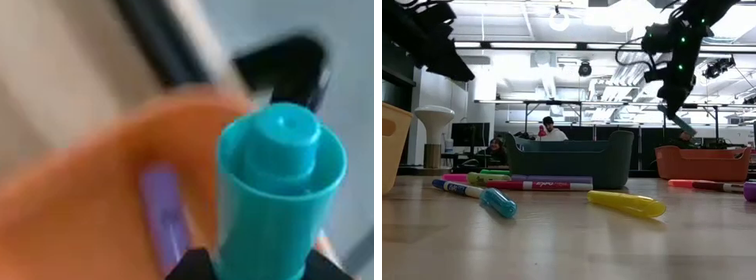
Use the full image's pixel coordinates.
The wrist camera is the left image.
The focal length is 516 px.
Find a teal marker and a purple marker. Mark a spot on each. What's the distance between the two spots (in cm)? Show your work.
Teal marker: pixel (263, 238), depth ≈ 7.7 cm
Purple marker: pixel (161, 209), depth ≈ 24.6 cm
Offset across the image ≈ 3.0 cm
Depth offset = 24.6 - 7.7 = 16.9 cm
Total distance = sqrt(offset across the image^2 + depth offset^2) = sqrt(3.0^2 + 16.9^2) = 17.2 cm
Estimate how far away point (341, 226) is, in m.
1.455
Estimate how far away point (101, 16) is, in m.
0.251
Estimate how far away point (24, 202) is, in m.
0.228
